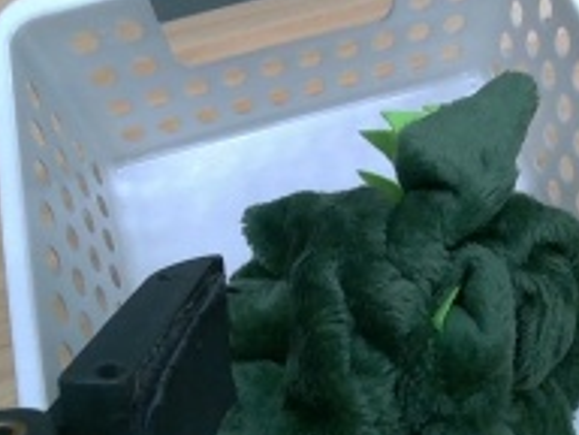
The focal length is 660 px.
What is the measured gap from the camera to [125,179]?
260 mm

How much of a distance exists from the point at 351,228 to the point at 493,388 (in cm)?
4.6

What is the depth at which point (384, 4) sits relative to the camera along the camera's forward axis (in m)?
0.265

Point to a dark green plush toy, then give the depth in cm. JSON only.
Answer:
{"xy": [420, 400], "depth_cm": 12.5}

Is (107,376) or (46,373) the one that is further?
(46,373)

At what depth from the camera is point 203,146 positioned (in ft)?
0.865

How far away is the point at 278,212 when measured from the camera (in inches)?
7.09

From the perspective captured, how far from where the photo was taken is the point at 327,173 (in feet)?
0.831

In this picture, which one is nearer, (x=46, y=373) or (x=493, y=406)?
(x=493, y=406)

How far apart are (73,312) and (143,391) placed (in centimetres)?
11.9

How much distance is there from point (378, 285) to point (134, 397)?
7.7cm

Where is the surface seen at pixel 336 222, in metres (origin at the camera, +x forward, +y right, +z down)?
(0.148, 0.011, 0.001)

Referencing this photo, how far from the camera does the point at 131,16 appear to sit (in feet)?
0.697

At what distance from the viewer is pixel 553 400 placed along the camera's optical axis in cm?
18.6

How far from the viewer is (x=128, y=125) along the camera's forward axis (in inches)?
9.75

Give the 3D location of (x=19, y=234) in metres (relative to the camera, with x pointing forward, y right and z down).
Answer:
(0.168, -0.066, 0.004)

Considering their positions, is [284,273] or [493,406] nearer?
[493,406]

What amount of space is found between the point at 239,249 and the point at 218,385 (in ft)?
0.486
